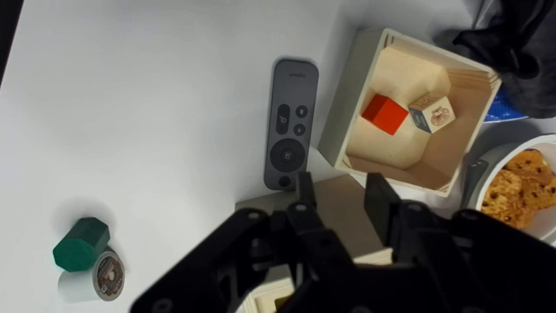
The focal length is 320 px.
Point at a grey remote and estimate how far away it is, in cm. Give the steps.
Location: (292, 91)
Opposite edges: (284, 191), (296, 58)
Apparent size = √((296 - 284)² + (191 - 58)²) = 134 px
Real size ≈ 14.3 cm
Distance from the camera = focal length × real size / apparent size = 320 × 14.3 / 134 = 34.1 cm
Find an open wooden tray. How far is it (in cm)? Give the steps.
Location: (339, 126)
Opposite edges: (336, 88), (473, 141)
Apparent size = √((473 - 336)² + (141 - 88)²) = 147 px
Real size ≈ 14.6 cm
Distance from the camera = focal length × real size / apparent size = 320 × 14.6 / 147 = 31.8 cm
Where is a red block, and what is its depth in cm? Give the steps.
Location: (385, 114)
Opposite edges: (369, 103), (400, 124)
Apparent size = √((400 - 369)² + (124 - 103)²) = 37 px
Real size ≈ 3.9 cm
Distance from the camera = focal length × real size / apparent size = 320 × 3.9 / 37 = 33.7 cm
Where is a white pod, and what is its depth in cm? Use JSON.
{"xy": [91, 278], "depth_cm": 31.0}
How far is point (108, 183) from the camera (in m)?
0.331
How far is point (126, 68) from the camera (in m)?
0.301
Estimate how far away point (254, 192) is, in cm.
36.1
